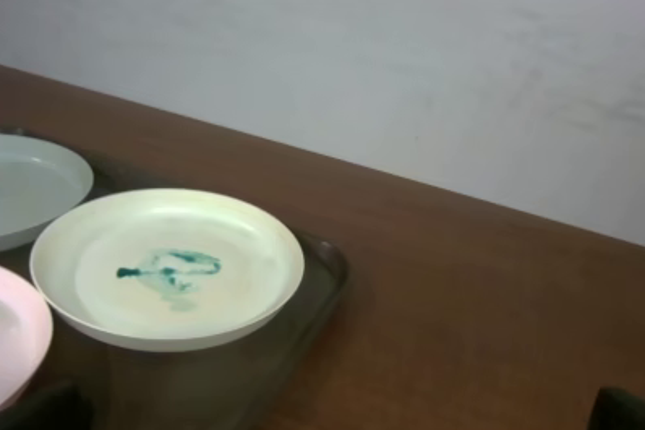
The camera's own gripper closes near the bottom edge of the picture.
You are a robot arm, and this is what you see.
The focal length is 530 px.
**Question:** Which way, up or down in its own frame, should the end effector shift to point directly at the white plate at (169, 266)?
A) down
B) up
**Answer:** A) down

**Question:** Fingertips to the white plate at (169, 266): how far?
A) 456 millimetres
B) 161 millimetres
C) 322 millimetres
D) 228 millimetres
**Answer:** C) 322 millimetres

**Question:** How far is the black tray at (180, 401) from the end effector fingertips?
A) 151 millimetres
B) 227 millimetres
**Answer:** B) 227 millimetres

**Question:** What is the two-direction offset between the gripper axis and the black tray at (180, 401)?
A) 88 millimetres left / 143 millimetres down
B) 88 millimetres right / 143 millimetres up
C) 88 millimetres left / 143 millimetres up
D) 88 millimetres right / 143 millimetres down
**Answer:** A) 88 millimetres left / 143 millimetres down

